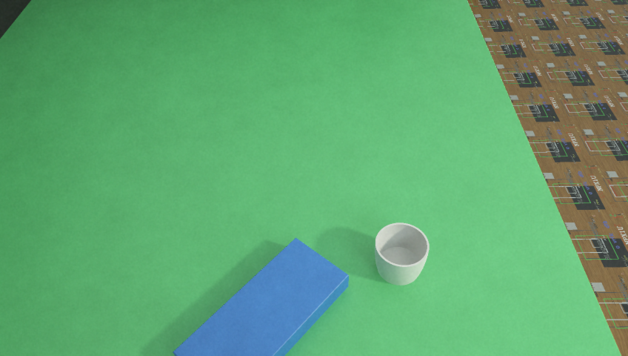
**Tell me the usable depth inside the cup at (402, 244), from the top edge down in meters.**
0.039 metres.

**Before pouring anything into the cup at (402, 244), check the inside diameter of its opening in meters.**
0.053 metres.

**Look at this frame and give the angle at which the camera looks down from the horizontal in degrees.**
47°.

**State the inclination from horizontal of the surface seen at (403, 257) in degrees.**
0°.

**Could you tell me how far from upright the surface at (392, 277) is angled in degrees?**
7°.

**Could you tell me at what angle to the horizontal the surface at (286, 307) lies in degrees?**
0°.

